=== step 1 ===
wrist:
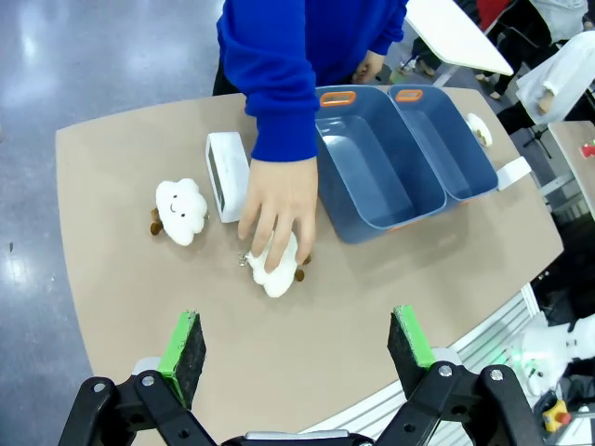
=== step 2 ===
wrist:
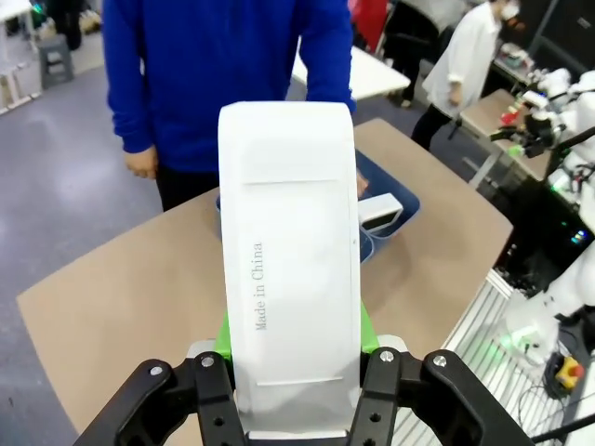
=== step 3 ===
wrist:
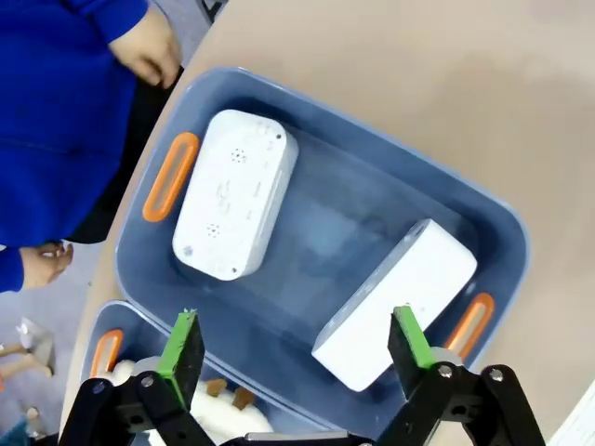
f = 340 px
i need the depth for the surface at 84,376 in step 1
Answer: approx. 40.3 inches
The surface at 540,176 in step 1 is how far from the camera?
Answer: approx. 101.4 inches
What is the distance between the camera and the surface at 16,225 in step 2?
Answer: approx. 56.9 inches
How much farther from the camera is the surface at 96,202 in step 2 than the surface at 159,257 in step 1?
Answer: 48.3 inches
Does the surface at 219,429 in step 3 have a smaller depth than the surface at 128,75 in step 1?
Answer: yes
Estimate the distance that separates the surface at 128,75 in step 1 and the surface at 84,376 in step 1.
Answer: approx. 60.4 inches
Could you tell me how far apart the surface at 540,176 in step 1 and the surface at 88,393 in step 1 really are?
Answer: approx. 137.1 inches
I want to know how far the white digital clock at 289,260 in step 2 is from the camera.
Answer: approx. 4.3 inches
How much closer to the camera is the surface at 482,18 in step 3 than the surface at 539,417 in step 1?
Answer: 16.8 inches
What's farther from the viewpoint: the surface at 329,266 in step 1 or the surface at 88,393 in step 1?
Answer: the surface at 329,266 in step 1
